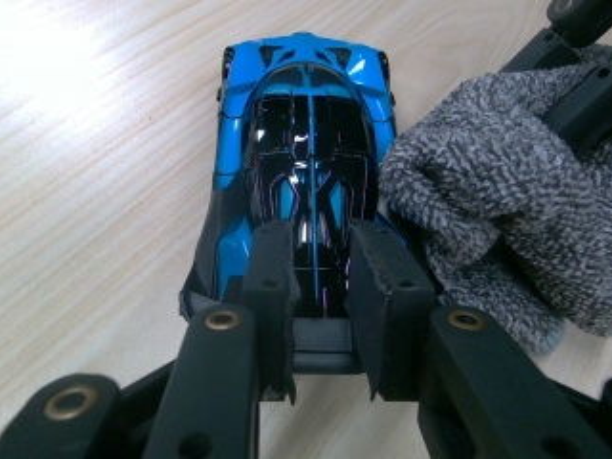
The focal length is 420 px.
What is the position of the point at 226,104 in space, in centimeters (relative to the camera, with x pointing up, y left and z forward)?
(4.2, 2.7, 13.6)

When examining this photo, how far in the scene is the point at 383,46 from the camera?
0.697ft

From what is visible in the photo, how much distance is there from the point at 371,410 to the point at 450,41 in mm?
188

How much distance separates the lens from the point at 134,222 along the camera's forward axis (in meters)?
0.15

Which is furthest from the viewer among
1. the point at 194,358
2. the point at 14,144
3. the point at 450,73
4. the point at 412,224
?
the point at 450,73

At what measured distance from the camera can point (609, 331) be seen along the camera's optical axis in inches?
4.67

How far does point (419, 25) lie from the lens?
0.736ft

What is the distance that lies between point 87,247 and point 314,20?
16.4 centimetres

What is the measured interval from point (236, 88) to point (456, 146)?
0.07 metres

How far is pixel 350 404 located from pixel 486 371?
7.0cm

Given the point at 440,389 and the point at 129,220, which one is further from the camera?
the point at 129,220

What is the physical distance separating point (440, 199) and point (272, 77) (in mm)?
69

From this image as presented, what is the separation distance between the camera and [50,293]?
0.13 meters

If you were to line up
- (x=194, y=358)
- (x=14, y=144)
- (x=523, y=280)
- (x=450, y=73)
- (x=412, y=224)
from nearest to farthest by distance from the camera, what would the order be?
(x=194, y=358) → (x=412, y=224) → (x=523, y=280) → (x=14, y=144) → (x=450, y=73)

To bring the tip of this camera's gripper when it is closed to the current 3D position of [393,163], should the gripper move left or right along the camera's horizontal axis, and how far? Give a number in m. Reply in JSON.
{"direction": "right", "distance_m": 0.018}

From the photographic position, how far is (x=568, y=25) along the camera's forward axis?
142mm

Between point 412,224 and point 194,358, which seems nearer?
point 194,358

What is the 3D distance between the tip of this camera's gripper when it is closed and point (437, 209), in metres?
0.03

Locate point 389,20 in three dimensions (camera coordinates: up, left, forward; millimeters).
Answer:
(113, -44, 225)

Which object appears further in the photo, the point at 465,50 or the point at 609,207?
the point at 465,50

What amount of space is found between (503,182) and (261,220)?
0.196 feet

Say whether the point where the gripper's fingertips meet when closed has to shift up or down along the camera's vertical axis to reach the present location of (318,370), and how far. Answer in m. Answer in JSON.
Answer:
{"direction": "down", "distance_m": 0.024}

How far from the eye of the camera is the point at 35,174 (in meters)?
0.15

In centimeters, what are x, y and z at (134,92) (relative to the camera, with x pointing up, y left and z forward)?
(6.2, 7.7, 18.1)

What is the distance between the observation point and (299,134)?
110 millimetres

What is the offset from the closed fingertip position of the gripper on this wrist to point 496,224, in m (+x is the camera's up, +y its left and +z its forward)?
(0.008, -0.048, 0.002)

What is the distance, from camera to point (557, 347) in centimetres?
13.7
